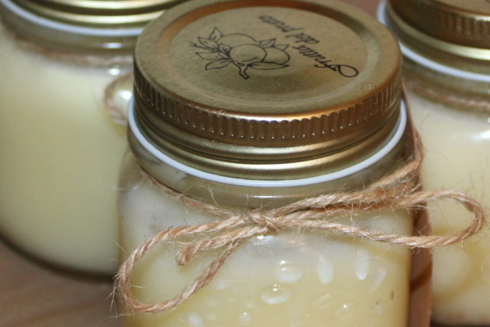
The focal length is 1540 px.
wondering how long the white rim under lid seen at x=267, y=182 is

6.3 cm

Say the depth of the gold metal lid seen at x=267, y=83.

38.5 cm

